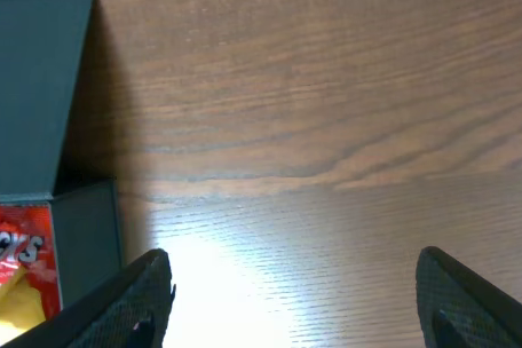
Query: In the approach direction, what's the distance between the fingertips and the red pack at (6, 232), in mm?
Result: About 149 millimeters.
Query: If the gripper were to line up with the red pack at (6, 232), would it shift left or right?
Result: My answer: left.
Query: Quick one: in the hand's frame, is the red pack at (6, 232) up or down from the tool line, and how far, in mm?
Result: Move the gripper 107 millimeters down.
